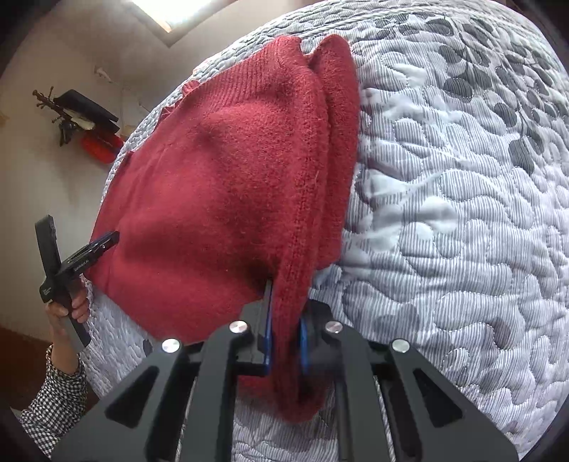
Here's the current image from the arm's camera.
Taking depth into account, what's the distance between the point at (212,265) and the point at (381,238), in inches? roughly 4.3 inches
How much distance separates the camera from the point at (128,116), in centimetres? roughly 177.1 centimetres
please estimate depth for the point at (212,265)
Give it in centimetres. roughly 14.3 centimetres
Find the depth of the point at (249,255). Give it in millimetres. roughly 126 millimetres
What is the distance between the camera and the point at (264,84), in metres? roughly 0.147 metres
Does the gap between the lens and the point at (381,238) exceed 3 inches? yes
